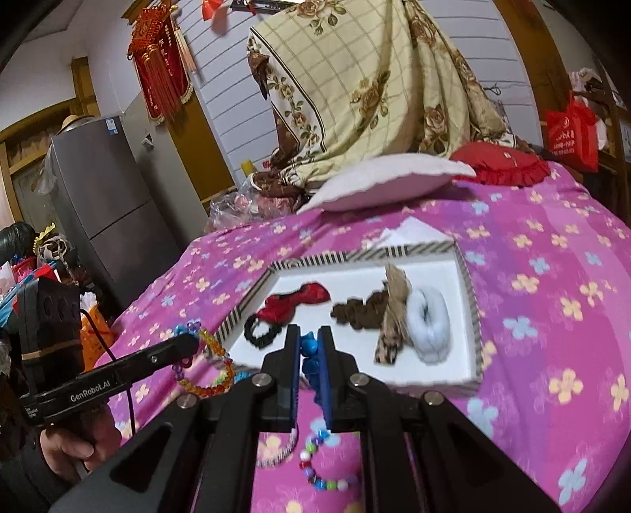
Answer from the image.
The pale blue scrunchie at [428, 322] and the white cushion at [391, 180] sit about 0.374 metres from each other.
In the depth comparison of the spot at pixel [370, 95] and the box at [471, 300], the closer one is the box at [471, 300].
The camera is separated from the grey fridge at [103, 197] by 0.990 metres.
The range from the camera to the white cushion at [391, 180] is 0.476 metres.
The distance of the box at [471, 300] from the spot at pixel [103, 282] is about 1.561 metres.
